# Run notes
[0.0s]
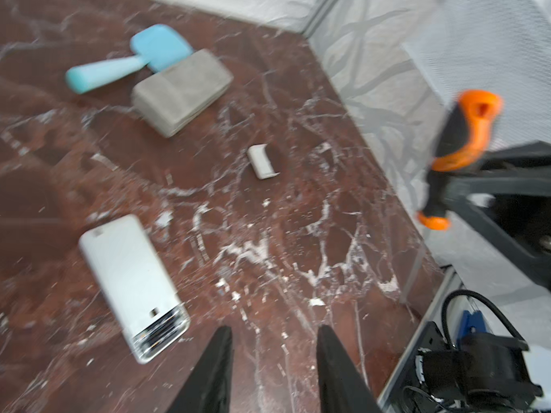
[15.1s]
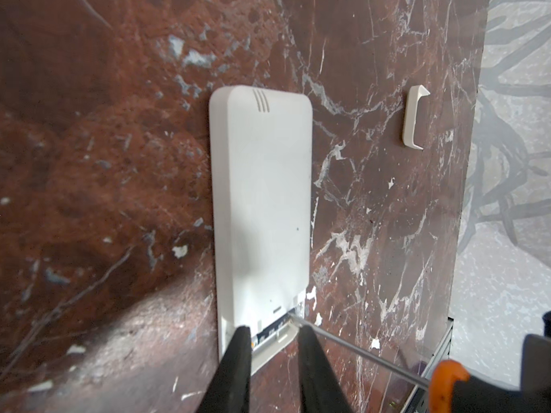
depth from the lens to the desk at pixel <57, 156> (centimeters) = 7.9
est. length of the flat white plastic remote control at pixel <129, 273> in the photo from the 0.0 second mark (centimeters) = 13.1
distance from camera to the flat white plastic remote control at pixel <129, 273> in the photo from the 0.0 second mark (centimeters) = 27.1
